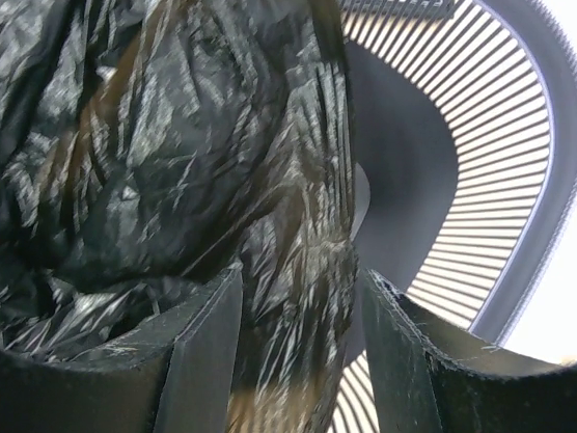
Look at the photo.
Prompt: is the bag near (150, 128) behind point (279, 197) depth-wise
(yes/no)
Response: no

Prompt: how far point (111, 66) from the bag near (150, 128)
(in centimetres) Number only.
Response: 2.5

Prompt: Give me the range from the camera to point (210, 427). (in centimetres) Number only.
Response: 9.8

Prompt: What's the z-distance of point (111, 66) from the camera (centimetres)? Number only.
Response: 15.0

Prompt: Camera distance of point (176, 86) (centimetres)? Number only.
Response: 15.4

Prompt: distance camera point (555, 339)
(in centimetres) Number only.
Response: 45.3

